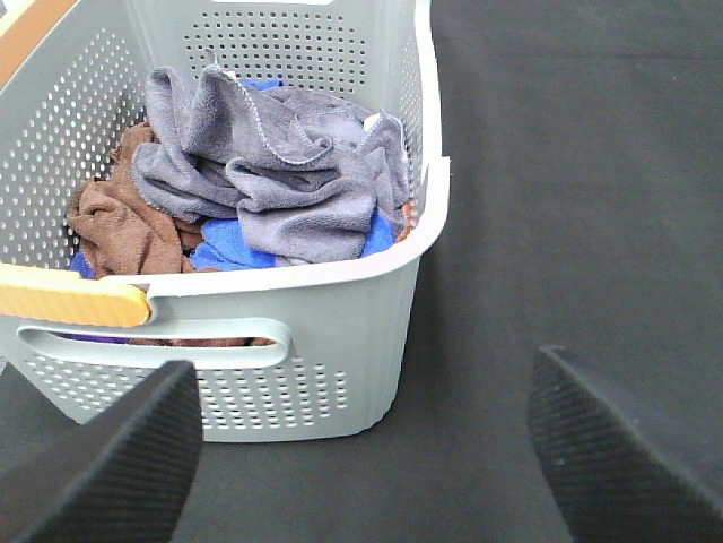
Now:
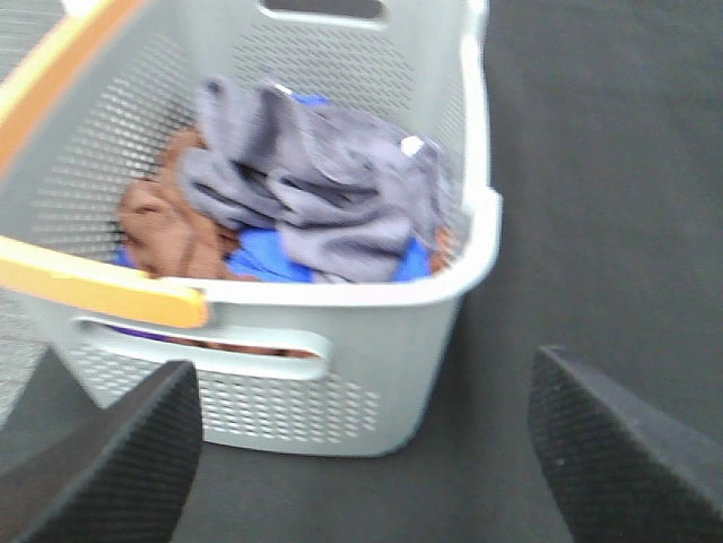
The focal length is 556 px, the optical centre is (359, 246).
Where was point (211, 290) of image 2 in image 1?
[156, 284]
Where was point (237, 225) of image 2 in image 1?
[195, 217]
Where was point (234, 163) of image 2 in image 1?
[187, 154]
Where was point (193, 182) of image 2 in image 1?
[146, 177]
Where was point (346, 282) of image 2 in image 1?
[306, 264]
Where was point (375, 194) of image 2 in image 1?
[333, 172]
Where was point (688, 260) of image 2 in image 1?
[654, 213]
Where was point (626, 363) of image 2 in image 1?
[598, 320]
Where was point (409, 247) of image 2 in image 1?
[372, 223]
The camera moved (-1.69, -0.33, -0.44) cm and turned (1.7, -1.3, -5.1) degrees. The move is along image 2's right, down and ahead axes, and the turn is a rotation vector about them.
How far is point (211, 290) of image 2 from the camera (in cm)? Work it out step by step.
Same point in image 1: (156, 284)
Lens distortion: small
Without the rotation = (156, 284) rotated by (-1.7, 1.3, 5.1) degrees = (167, 283)
Shift in x = 167 − 211 = -44 px
Pixels from centre = 167 − 359 = -192 px
Depth = (focal length × move right − pixels from centre × move ahead) ÷ shift = (556 × (-1.69) − (-192) × (-0.44)) ÷ (-44) = (-939.64 − 84.48) ÷ (-44) = -1024.12 ÷ (-44) = 23.3 cm
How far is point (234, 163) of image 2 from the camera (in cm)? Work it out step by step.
Same point in image 1: (187, 154)
Lens distortion: small
Without the rotation = (187, 154) rotated by (-1.7, 1.3, 5.1) degrees = (210, 157)
Shift in x = 210 − 234 = -24 px
Pixels from centre = 210 − 359 = -149 px
Depth = (focal length × move right − pixels from centre × move ahead) ÷ shift = (556 × (-1.69) − (-149) × (-0.44)) ÷ (-24) = (-939.64 − 65.56) ÷ (-24) = -1005.2 ÷ (-24) = 41.9 cm
